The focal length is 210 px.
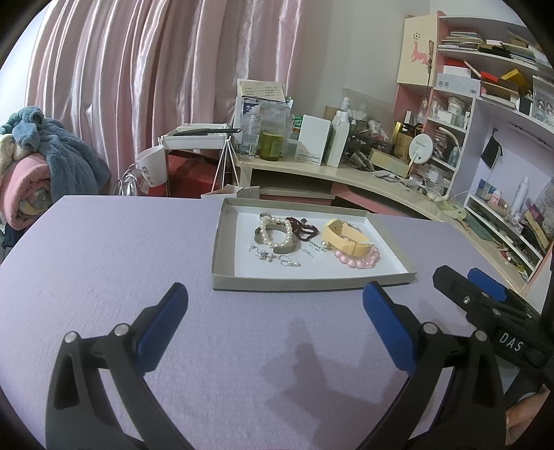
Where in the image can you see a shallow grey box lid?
[222,242]

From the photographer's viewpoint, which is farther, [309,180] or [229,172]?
[309,180]

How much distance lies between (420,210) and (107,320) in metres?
0.900

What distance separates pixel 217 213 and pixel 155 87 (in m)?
0.804

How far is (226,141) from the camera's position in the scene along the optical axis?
598 millimetres

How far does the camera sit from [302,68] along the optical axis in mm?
854

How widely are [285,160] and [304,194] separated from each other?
0.478ft

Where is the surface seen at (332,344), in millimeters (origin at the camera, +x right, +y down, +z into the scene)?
(60, 126, 196)

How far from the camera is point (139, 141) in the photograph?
801 millimetres

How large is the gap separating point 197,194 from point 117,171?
2.007 ft

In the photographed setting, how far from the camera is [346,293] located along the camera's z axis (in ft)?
0.857

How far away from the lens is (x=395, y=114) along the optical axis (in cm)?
105.9

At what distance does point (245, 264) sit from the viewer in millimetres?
281

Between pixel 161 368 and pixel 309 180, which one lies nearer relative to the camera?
pixel 161 368

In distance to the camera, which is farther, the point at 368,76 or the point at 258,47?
the point at 368,76

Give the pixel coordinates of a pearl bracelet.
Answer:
[275,230]

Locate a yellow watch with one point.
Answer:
(346, 237)

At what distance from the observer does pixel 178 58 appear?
0.682 m

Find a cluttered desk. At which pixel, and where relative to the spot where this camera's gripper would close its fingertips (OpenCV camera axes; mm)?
(346, 173), offset (285, -252, 687)

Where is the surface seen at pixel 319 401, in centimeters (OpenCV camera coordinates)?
(3.9, 15.7, 14.1)

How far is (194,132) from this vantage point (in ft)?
2.061

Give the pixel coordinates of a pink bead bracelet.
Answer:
(360, 262)
